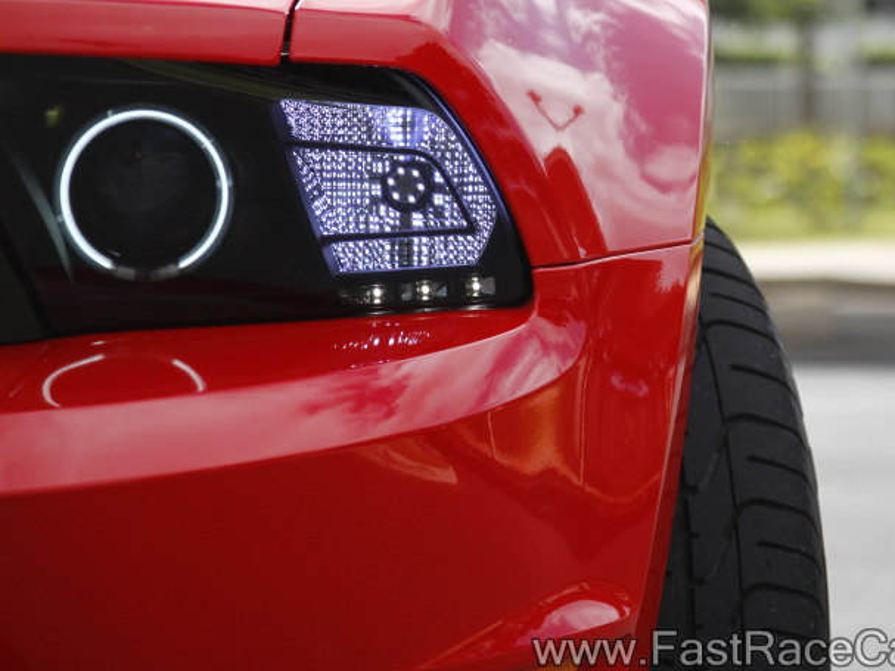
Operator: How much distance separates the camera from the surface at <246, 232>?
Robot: The distance from the camera to the surface at <246, 232> is 4.3ft.
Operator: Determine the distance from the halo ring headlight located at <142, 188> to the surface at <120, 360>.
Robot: The Euclidean distance from the halo ring headlight located at <142, 188> to the surface at <120, 360> measures 0.3ft.
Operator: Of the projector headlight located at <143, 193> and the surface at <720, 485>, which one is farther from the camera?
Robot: Of the surface at <720, 485> and the projector headlight located at <143, 193>, the camera is farther from the surface at <720, 485>.
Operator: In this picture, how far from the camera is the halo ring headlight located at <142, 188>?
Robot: From the viewpoint of this photo, the halo ring headlight located at <142, 188> is 4.3ft away.
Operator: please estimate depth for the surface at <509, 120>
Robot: Seen from the camera, the surface at <509, 120> lies at a depth of 4.3ft.
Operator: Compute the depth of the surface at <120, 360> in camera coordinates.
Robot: From where the picture was taken, the surface at <120, 360> is about 4.2ft away.
